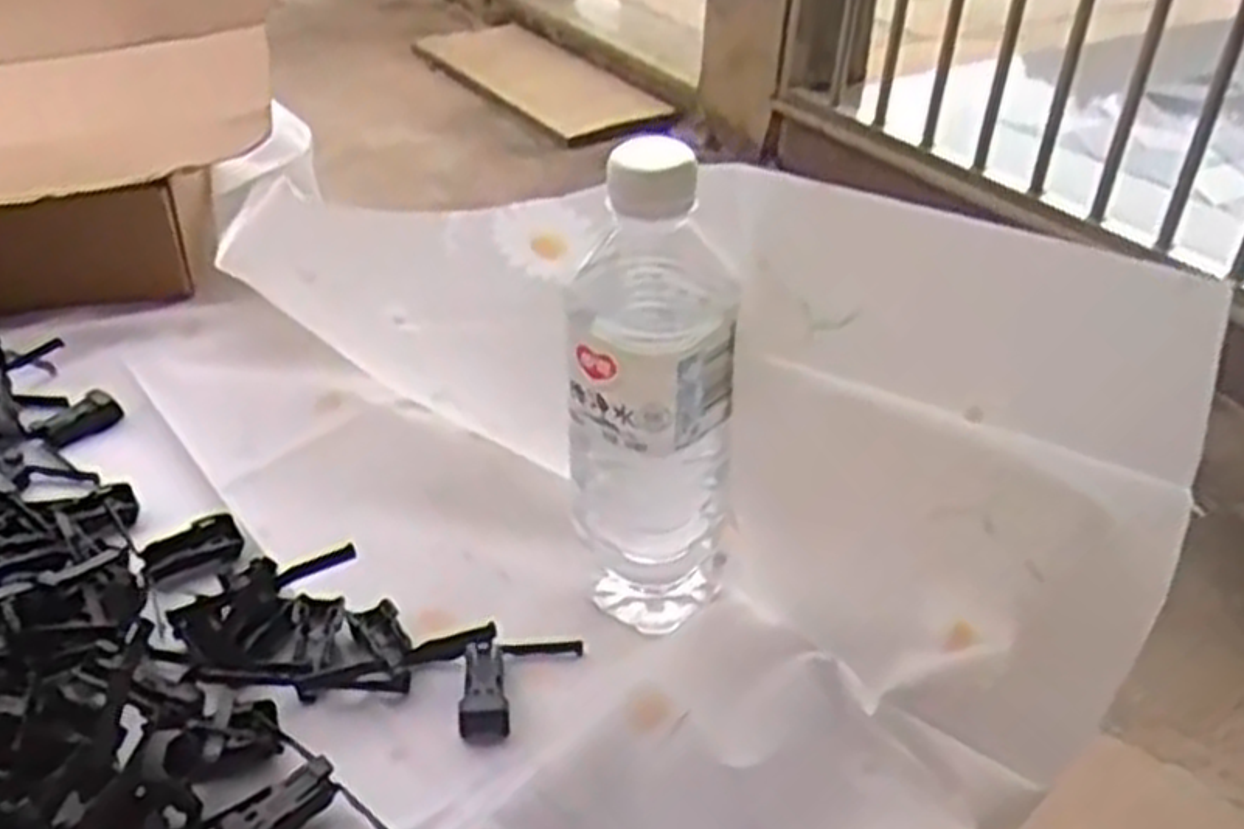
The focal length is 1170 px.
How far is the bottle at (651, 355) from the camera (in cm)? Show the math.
Edges: (651, 135), (651, 636)
Real size ≈ 20.6 cm
Apparent size = 636 − 135 = 501 px
Distance = focal length × real size ÷ apparent size = 1170 × 20.6 ÷ 501 = 48.1 cm
